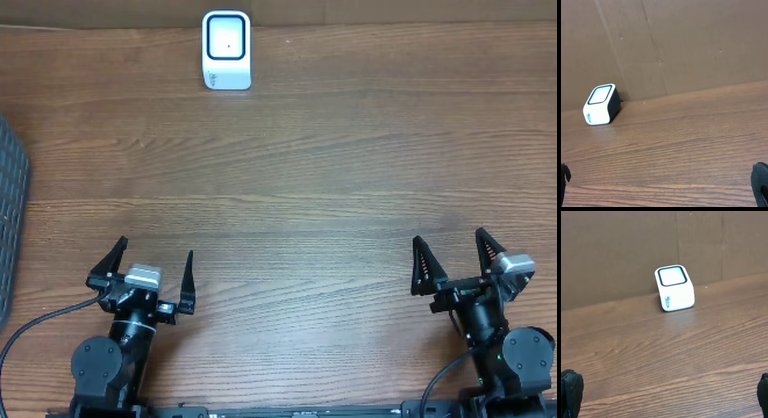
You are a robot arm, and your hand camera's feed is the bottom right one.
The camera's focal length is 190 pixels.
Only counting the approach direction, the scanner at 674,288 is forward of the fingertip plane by 0.40 m.
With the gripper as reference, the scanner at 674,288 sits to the right.
